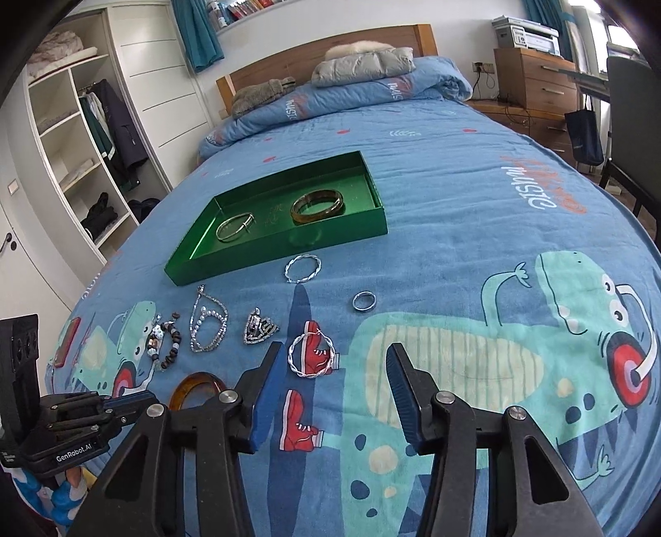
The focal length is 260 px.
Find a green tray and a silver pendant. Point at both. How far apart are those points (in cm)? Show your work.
Green tray: pixel (341, 228), depth ≈ 26.5 cm
Silver pendant: pixel (258, 331), depth ≈ 22.0 cm
Difference across the image ≈ 12.6 cm
Depth difference = 26.5 - 22.0 = 4.5 cm
Distance = √(difference across the image² + depth difference²) = √(12.6² + 4.5²) = 13.4 cm
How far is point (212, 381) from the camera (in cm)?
19.3
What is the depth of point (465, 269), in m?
0.21
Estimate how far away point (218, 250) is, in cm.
27.8
